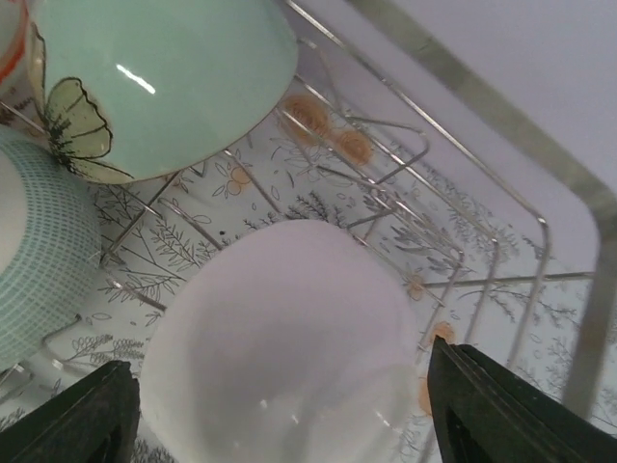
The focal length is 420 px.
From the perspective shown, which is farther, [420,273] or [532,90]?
[420,273]

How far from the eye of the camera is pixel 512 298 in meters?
0.317

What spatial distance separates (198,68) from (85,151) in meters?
0.052

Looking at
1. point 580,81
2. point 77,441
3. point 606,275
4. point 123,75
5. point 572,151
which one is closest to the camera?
point 77,441

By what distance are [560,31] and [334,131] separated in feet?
0.450

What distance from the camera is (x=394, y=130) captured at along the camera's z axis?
30.7 centimetres

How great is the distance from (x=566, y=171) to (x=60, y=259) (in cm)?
22.8

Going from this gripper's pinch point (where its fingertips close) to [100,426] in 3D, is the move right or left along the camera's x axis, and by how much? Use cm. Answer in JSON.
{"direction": "left", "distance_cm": 3.2}

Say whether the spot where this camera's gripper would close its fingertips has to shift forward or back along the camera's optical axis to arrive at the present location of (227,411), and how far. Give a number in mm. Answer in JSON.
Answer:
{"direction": "forward", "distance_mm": 19}

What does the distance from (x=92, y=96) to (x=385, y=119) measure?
0.213 meters

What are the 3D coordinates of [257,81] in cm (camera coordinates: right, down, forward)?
(-1.9, -5.6, 15.3)

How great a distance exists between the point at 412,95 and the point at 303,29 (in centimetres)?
8.3

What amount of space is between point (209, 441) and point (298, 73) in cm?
25.1

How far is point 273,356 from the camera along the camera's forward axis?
4.82 inches

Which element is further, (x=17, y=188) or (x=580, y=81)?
(x=580, y=81)

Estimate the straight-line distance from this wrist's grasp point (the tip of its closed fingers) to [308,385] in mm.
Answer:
31

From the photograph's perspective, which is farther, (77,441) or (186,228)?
(186,228)

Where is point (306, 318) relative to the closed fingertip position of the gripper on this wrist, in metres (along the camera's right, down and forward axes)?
(0.005, -0.008, 0.034)

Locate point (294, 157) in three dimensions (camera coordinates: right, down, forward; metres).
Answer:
(-0.010, -0.049, 0.276)

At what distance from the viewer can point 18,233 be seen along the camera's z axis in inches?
5.35

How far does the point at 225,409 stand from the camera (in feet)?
0.374

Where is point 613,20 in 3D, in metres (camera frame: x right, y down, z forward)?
(0.133, -0.093, 0.193)

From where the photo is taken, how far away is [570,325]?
0.333m

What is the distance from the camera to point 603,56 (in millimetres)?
207

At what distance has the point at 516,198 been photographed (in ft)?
1.028

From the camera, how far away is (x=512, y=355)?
0.303 metres

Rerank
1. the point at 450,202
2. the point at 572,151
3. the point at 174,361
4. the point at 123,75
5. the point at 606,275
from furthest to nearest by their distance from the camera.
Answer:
the point at 450,202 > the point at 572,151 > the point at 606,275 > the point at 123,75 > the point at 174,361
